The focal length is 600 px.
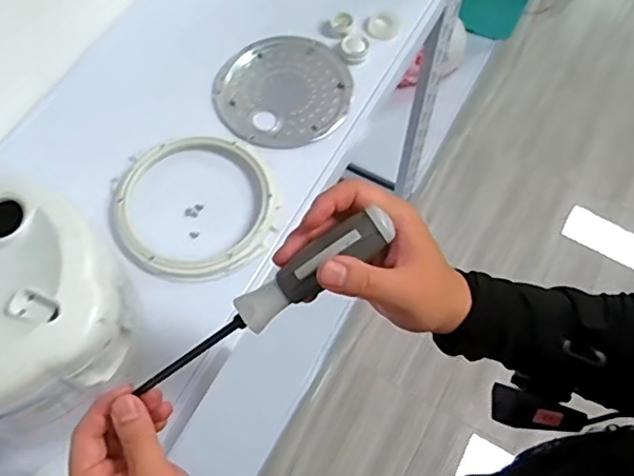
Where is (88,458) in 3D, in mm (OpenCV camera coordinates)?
(-148, 143, 390)

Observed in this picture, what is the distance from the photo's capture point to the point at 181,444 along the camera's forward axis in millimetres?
1458

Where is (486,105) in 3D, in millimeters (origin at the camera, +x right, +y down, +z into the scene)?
(527, -412, 1871)

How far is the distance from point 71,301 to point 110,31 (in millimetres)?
805

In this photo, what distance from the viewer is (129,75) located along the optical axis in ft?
3.830

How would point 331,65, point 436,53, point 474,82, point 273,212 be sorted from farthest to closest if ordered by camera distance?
point 474,82 > point 436,53 > point 331,65 > point 273,212

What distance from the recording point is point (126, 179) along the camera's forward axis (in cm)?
74.1

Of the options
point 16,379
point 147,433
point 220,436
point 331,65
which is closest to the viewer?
point 147,433

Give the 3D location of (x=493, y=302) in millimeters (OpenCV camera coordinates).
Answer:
(126, 46, 428)

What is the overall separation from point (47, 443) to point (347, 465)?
1.135 meters

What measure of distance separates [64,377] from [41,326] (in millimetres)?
47

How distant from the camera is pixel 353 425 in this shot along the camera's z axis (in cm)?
162.9

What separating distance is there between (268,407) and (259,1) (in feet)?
3.243

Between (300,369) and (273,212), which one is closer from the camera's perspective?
(273,212)

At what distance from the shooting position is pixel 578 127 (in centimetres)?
191.0

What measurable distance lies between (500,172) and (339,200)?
1.687 metres

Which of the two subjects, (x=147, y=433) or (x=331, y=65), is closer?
(x=147, y=433)

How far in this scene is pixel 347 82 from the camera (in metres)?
0.820

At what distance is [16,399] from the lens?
0.466 metres

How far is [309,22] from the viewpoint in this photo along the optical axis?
110.2 centimetres

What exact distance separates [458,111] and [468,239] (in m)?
0.446

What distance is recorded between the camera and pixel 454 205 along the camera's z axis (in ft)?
6.615

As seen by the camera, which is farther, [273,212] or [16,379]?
[273,212]
